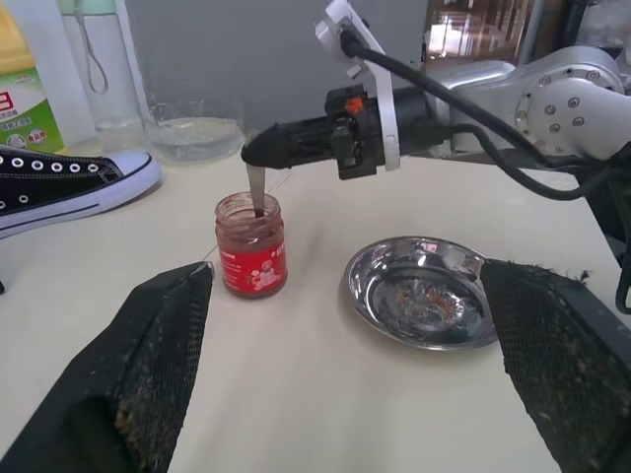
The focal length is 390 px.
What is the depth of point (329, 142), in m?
0.266
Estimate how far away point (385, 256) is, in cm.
35.6
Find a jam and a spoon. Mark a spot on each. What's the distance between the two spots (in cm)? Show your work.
Jam: at (253, 264), depth ≈ 31.0 cm
Spoon: at (257, 192), depth ≈ 30.7 cm
Difference across the image ≈ 5.7 cm
Depth difference = 31.0 - 30.7 = 0.3 cm
Total distance = sqrt(difference across the image^2 + depth difference^2) = sqrt(5.7^2 + 0.3^2) = 5.7 cm
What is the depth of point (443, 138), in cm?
24.8
